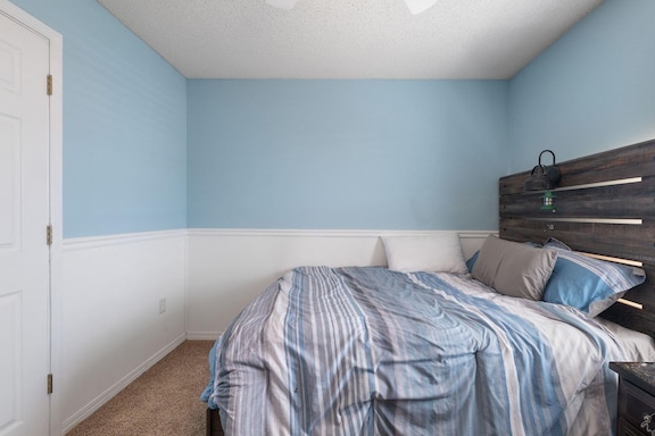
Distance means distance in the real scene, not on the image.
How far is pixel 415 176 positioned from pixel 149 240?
7.59ft

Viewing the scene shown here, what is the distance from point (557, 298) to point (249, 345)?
5.08 feet

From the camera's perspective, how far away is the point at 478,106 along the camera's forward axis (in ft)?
8.77

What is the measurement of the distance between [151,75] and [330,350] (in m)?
2.45

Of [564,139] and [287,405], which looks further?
[564,139]

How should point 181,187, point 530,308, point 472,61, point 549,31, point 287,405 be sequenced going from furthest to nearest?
point 181,187 > point 472,61 > point 549,31 > point 530,308 > point 287,405

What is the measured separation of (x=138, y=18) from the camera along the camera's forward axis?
196 cm

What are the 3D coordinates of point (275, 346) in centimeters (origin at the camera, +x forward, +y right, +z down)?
(120, -20, 51)

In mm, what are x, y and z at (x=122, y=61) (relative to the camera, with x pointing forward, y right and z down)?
(2046, -1401, -1076)

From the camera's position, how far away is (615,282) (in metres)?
1.34

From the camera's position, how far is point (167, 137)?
2.57 meters

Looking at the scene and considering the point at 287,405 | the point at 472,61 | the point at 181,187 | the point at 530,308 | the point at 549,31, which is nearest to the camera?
the point at 287,405

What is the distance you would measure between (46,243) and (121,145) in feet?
2.59

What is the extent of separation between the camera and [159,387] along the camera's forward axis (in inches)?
81.7

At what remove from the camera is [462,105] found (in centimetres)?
267

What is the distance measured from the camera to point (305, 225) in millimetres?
2798

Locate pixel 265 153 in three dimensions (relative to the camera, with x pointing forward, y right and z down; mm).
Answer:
(2788, -579, -614)

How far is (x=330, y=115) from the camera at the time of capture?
8.99 ft

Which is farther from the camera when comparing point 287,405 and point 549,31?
point 549,31

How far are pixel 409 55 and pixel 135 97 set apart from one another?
2.10 m

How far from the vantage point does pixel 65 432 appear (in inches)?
66.8

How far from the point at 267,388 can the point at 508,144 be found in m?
2.80

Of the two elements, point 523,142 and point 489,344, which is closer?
point 489,344
